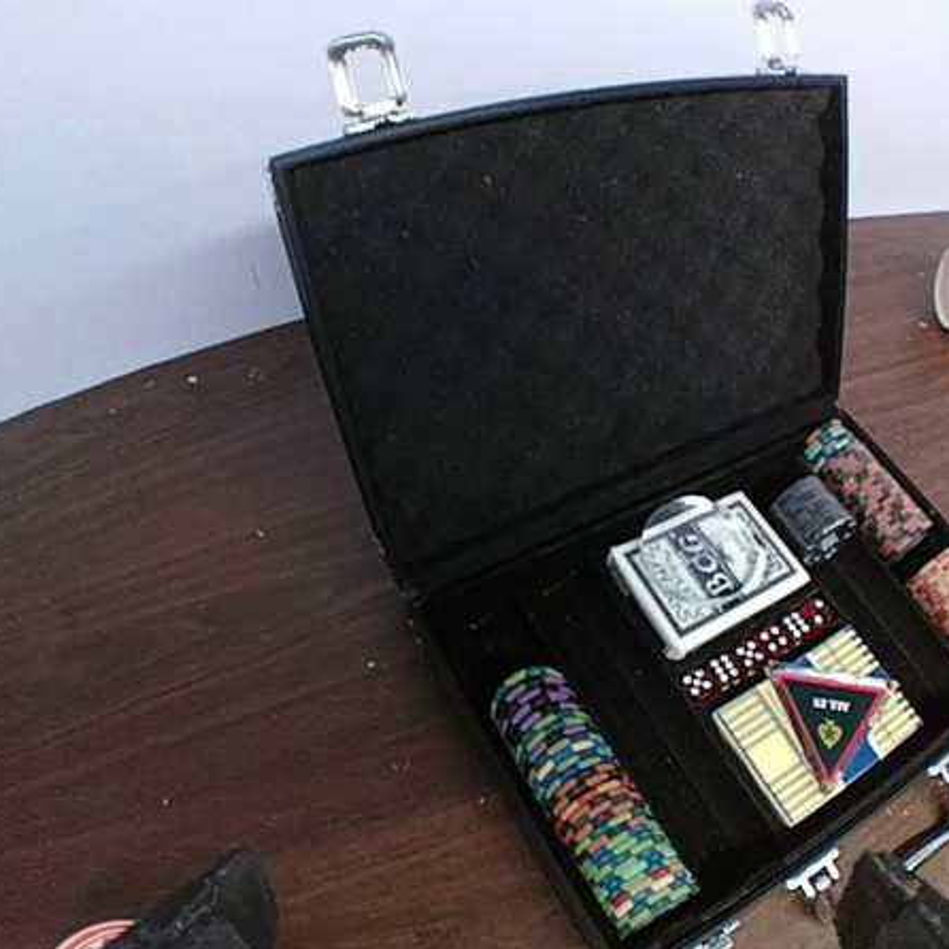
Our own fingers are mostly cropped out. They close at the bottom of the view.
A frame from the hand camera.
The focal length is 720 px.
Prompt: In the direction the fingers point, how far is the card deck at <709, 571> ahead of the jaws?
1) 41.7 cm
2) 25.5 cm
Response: 2) 25.5 cm

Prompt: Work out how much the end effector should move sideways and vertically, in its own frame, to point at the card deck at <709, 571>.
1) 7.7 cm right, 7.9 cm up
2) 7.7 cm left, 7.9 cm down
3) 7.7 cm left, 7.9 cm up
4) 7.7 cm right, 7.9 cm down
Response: 4) 7.7 cm right, 7.9 cm down

